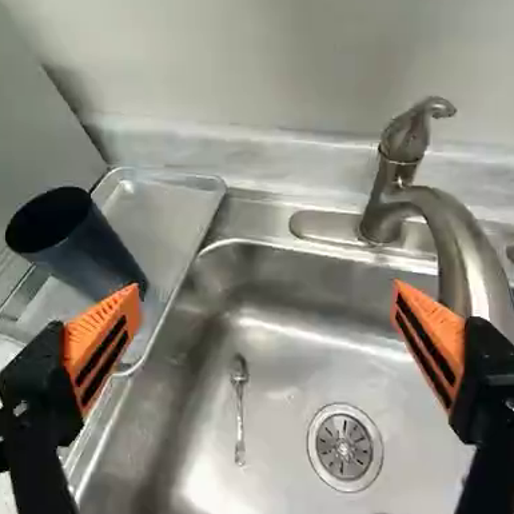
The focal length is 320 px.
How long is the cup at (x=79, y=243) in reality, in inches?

7.1 in

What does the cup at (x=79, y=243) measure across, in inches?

3.2 in

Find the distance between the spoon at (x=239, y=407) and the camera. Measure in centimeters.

53.7 cm

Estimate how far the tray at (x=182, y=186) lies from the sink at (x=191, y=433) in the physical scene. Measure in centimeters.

40.8 cm

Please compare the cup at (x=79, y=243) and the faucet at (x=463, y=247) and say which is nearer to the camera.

The faucet

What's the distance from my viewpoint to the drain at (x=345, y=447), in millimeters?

495 mm

